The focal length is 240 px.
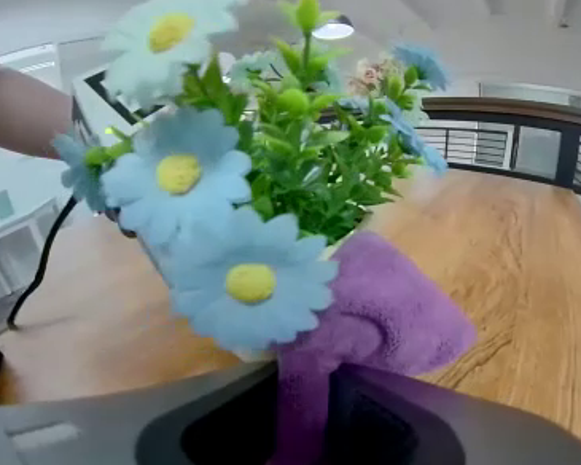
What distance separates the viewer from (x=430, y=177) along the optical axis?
55.0 cm

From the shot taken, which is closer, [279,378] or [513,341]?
[279,378]

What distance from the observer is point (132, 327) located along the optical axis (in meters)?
0.19

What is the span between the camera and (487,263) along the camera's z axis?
20.3 centimetres

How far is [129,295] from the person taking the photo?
235 mm

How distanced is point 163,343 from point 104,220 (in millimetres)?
589

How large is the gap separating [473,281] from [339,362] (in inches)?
6.86

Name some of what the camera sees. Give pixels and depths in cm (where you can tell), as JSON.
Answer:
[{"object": "purple cloth", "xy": [366, 312], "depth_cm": 9.5}, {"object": "blue daisy", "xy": [250, 284]}]

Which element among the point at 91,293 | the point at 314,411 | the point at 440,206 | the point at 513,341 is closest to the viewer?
the point at 314,411

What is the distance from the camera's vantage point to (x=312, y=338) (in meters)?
0.10

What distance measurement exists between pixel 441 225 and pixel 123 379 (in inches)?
15.13

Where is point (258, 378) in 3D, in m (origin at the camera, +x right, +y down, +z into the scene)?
(-0.012, 0.054, 0.081)

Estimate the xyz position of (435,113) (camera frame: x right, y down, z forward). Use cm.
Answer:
(47.7, -40.4, 68.3)

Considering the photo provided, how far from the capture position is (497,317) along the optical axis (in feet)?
0.46

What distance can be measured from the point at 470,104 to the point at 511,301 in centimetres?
73.7

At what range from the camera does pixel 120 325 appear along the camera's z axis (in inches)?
7.50

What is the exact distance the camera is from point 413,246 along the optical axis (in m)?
0.26
